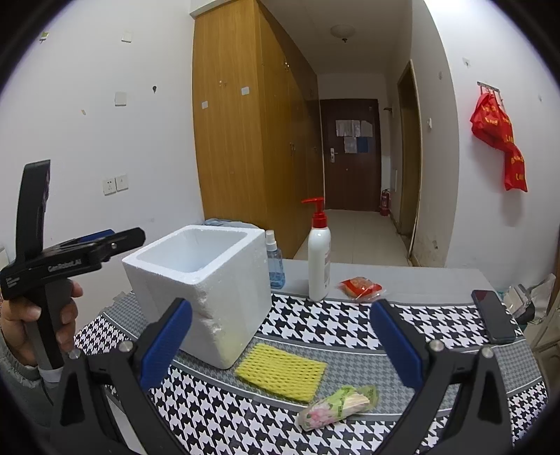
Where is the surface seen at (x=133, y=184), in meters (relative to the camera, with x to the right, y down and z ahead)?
(-0.884, -0.320, 1.038)

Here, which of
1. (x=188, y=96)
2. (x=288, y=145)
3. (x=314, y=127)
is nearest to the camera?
(x=188, y=96)

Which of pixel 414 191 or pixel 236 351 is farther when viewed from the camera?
pixel 414 191

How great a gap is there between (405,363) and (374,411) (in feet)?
0.69

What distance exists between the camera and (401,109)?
1.96 meters

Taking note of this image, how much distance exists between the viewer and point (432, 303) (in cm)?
34.5

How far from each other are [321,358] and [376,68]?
3.99 metres

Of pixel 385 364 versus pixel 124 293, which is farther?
pixel 124 293

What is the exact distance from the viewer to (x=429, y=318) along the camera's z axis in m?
0.31

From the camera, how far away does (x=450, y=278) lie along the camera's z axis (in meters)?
0.40

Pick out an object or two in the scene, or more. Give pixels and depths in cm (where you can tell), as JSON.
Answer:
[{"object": "white foam box", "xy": [207, 284], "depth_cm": 21.9}, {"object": "red snack packet", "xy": [361, 287], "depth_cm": 40.2}, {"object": "dark phone", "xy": [494, 315]}, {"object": "blue spray bottle", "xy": [275, 263], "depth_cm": 45.1}, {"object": "yellow mesh foam sheet", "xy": [280, 375]}]

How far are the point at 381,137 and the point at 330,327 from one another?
373.1 centimetres

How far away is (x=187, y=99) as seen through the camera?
1.31 metres

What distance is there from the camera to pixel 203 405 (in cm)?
20.6

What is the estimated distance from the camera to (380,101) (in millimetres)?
2847

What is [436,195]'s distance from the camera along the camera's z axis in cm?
128.1

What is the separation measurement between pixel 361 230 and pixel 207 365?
283.1cm

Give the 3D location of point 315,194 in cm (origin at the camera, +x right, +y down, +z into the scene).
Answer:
(50.9, -64.8, 307.9)
